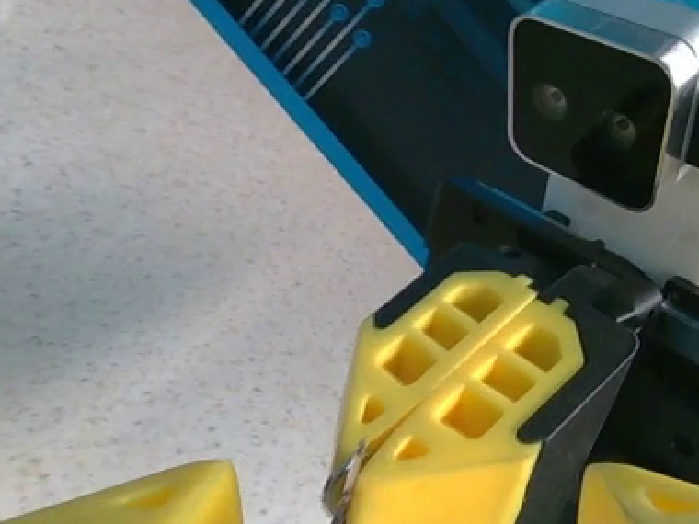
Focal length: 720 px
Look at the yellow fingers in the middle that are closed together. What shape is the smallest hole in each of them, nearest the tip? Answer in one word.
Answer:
Triangular
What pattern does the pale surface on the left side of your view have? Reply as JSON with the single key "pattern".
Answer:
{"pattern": "speckled"}
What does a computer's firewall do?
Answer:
Filters network traffic
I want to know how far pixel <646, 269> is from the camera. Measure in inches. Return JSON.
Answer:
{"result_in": 7}
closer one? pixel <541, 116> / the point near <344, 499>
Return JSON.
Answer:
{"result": "point near <344, 499>"}
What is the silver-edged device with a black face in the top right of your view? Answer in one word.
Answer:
Camera
